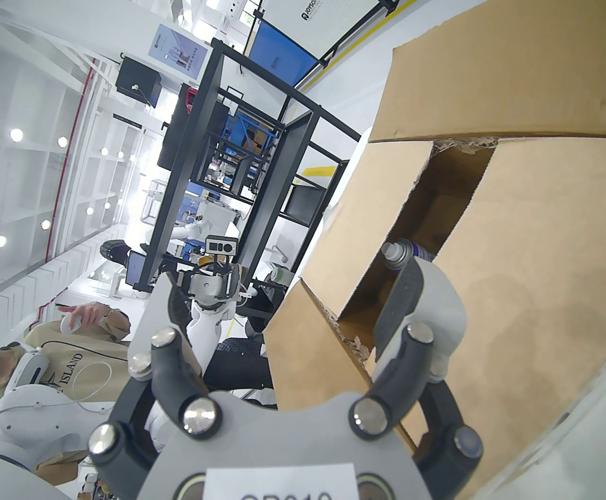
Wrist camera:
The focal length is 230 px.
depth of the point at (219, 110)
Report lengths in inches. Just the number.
118.1

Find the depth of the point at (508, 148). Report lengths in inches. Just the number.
6.2

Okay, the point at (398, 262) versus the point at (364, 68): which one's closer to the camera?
point at (398, 262)

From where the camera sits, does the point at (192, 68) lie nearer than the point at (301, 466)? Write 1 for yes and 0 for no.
0

